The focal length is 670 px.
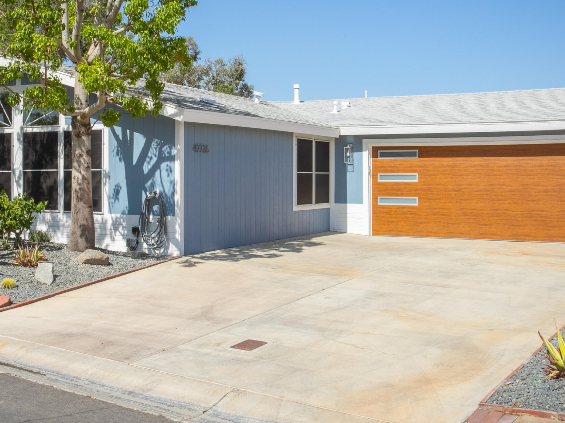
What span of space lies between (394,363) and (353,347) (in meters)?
0.59

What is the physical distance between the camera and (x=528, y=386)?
6073mm

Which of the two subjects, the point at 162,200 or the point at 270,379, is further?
the point at 162,200

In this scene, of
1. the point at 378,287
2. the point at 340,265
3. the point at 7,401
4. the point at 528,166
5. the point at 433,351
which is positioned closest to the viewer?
the point at 7,401

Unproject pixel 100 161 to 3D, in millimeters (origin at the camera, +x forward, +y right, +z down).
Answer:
(13113, -3653, -1009)

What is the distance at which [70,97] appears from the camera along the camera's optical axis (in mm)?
13118

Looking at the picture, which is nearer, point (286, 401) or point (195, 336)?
point (286, 401)

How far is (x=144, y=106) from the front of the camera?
10.7 m

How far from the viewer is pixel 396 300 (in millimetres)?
9377

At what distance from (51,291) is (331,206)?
9401mm

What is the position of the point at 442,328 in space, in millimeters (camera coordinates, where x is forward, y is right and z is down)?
(7990, 1814, 1338)

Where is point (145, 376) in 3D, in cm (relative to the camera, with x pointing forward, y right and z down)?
(623, -128, 154)

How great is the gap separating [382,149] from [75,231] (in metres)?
8.34

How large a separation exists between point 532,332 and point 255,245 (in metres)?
7.19

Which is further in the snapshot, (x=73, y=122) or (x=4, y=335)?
(x=73, y=122)

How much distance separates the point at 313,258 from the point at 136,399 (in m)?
7.23

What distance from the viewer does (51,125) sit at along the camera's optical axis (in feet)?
44.7

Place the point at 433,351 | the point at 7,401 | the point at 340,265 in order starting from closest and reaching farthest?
1. the point at 7,401
2. the point at 433,351
3. the point at 340,265

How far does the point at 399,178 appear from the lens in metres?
16.9

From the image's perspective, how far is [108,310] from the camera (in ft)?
28.4

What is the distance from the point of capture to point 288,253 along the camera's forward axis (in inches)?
521

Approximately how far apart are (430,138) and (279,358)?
1077 cm

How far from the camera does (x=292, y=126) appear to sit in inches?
597
